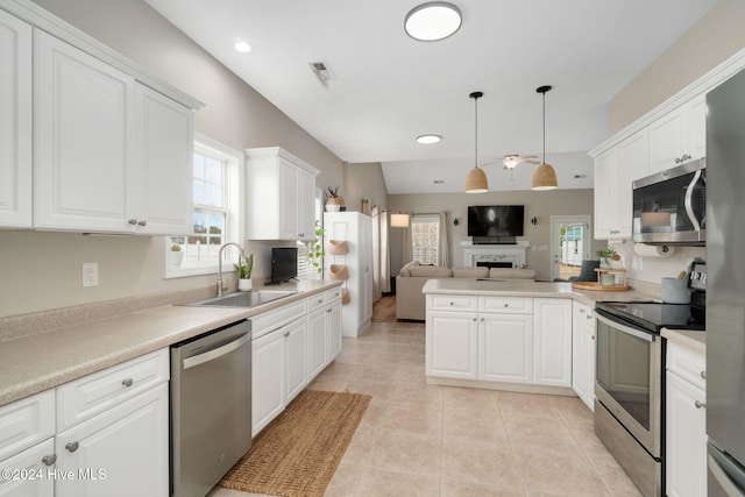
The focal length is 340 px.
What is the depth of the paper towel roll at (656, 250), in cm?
264.6
